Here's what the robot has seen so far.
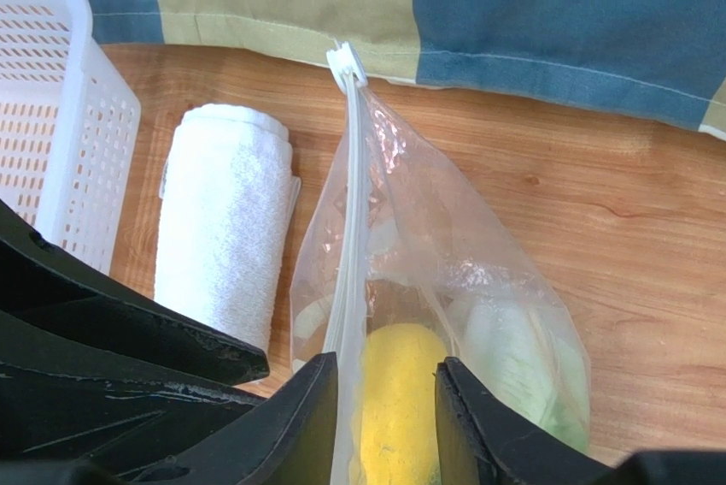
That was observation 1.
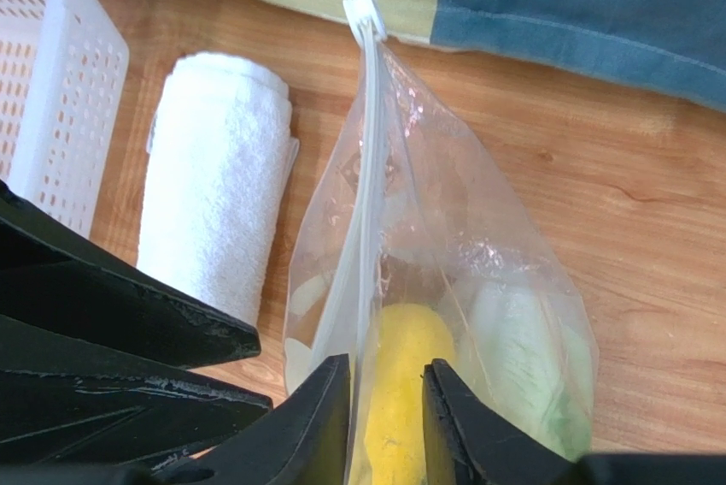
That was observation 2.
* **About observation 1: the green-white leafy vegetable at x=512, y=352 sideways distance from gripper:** right by 2.6 inches
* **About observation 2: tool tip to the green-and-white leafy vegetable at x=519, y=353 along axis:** 2.9 inches
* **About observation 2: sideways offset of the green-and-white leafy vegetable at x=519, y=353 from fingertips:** right by 2.6 inches
